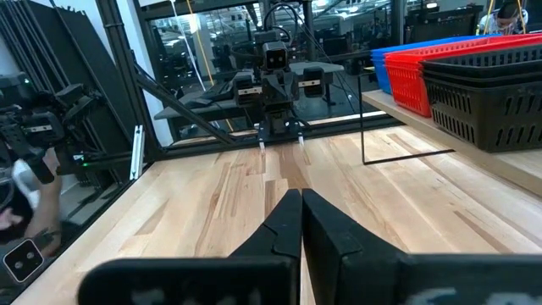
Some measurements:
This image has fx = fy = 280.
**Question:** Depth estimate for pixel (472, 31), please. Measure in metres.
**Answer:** Approximately 2.225 m

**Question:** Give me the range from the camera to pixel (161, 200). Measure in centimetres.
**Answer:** Approximately 55.7 cm

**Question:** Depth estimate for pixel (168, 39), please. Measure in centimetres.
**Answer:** Approximately 333.0 cm

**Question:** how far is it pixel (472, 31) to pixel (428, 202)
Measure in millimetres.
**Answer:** Approximately 2510 mm

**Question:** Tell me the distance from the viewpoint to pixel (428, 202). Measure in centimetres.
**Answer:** Approximately 41.6 cm

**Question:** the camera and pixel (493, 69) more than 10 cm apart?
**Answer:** Yep

